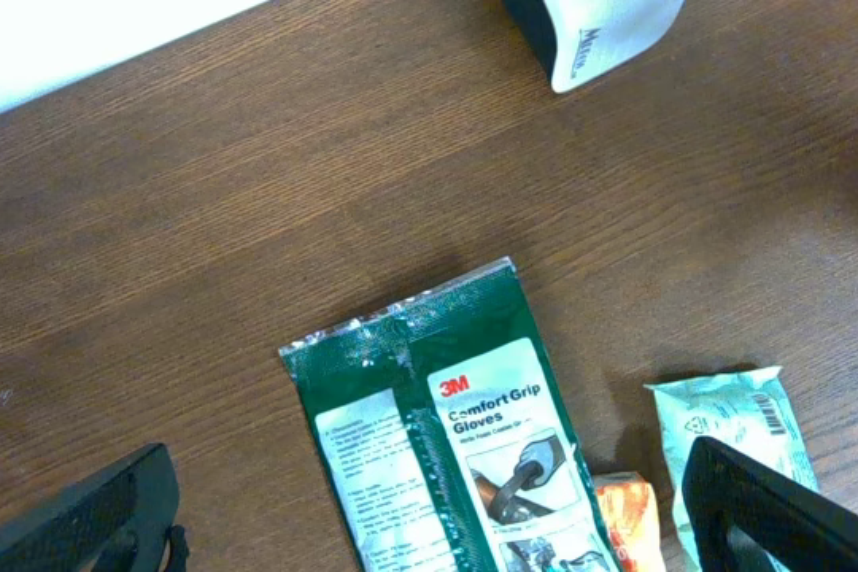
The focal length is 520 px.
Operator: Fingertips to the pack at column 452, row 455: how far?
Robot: 7.3 inches.
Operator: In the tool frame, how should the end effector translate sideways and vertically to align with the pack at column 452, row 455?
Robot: 0.4 inches to the right, then 5.0 inches down.
